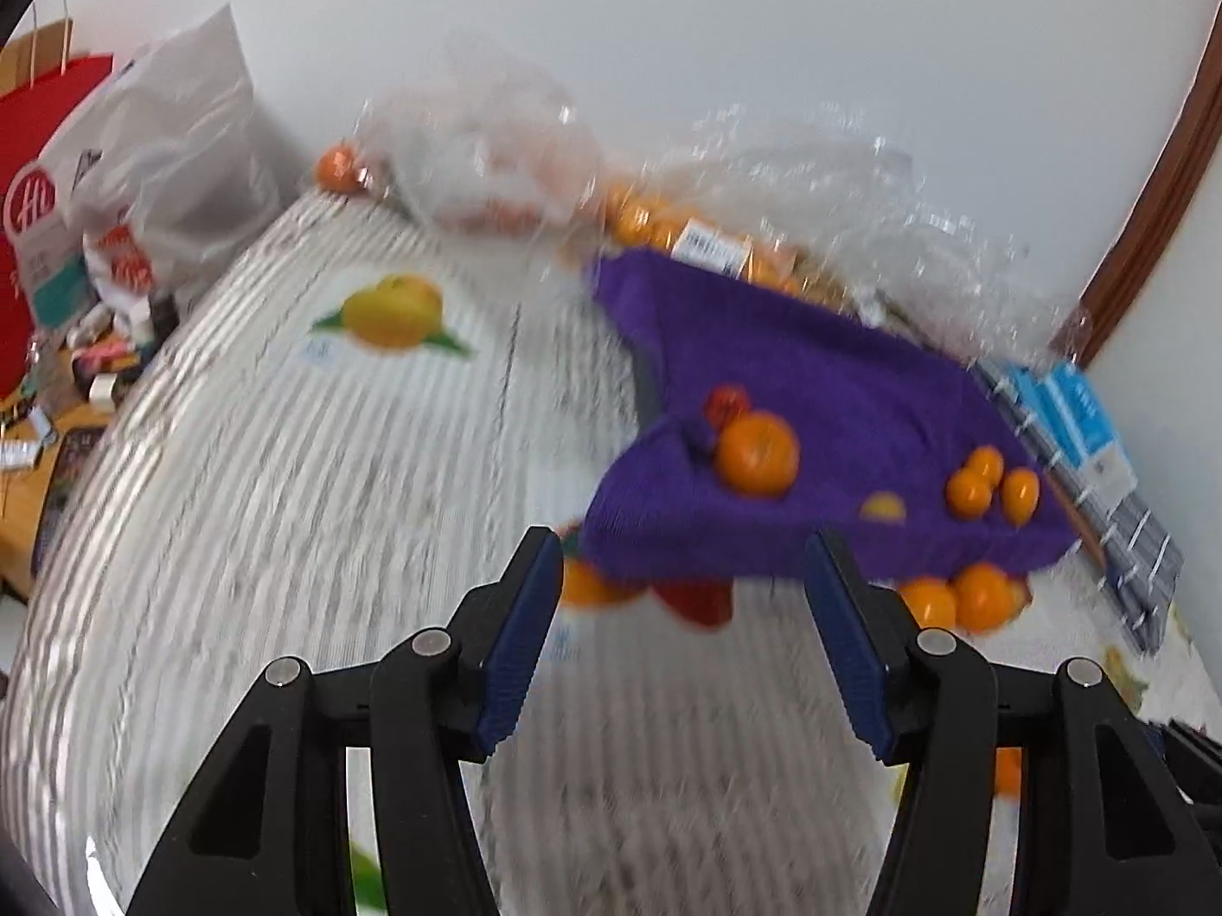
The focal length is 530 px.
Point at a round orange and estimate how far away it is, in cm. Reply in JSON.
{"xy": [757, 449], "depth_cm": 23.6}
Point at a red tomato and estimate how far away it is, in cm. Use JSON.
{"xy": [727, 401], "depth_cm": 27.3}
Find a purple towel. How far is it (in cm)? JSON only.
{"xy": [881, 413], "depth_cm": 37.2}
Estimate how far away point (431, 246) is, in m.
0.303
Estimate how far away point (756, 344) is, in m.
0.369
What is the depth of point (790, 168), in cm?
46.2
